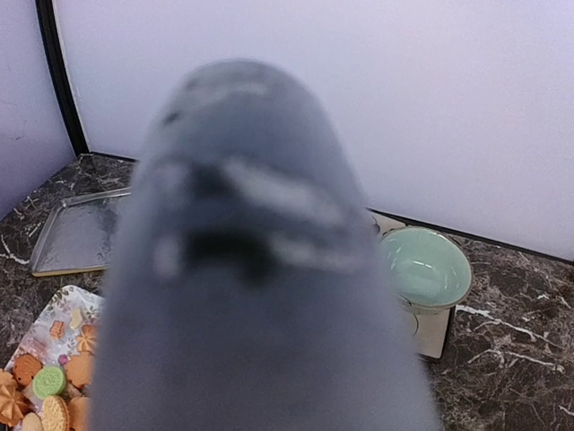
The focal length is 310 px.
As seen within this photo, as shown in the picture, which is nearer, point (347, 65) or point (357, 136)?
point (347, 65)

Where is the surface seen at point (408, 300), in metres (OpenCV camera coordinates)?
(0.131, 0.085, 0.284)

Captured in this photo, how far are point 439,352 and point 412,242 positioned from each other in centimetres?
13.5

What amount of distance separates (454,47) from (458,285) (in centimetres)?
30.0

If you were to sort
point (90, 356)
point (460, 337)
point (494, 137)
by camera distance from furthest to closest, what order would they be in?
point (494, 137)
point (460, 337)
point (90, 356)

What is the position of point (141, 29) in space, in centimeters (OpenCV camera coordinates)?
(-24.5, -33.4, 44.1)

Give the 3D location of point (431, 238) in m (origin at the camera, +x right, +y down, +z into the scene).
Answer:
(0.190, 0.027, 0.348)

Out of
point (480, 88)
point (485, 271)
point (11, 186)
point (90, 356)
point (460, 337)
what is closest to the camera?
point (90, 356)

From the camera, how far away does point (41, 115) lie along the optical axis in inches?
21.50

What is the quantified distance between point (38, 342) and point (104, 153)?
1.715 feet

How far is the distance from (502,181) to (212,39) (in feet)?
1.677

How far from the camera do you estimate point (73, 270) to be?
376 millimetres

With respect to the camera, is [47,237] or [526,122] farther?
[47,237]

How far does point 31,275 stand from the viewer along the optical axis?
0.368 meters

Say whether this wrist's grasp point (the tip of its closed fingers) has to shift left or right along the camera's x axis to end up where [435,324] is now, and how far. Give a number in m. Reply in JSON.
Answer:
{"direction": "right", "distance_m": 0.182}

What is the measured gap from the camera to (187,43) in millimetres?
438

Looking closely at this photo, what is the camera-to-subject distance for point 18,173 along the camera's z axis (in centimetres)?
51.9

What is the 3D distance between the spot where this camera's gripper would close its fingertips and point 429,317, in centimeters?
29.4

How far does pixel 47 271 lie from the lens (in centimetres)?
36.9

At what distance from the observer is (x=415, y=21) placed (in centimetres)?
31.6

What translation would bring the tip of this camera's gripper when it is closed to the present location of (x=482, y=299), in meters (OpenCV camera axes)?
(0.284, 0.063, 0.259)

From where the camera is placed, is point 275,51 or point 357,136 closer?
point 275,51

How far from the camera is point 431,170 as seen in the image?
17.09 inches

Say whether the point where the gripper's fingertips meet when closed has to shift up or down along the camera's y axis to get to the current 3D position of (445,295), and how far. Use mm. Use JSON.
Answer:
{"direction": "down", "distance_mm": 32}

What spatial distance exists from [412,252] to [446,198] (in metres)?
0.169

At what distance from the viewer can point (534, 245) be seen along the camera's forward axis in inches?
17.06

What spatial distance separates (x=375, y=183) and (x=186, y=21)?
0.409 metres
